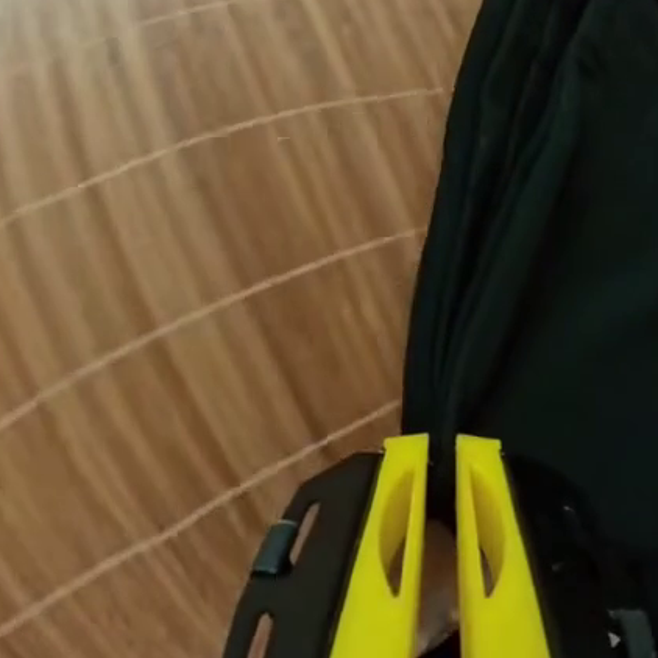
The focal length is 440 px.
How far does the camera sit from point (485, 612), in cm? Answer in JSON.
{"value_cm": 6.1}
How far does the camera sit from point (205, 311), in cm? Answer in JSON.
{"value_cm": 16.2}
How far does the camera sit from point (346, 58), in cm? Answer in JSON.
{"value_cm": 18.3}
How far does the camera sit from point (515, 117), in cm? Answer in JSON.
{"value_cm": 19.1}
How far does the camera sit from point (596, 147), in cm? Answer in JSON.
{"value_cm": 20.5}
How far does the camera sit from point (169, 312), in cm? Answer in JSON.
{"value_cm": 15.8}
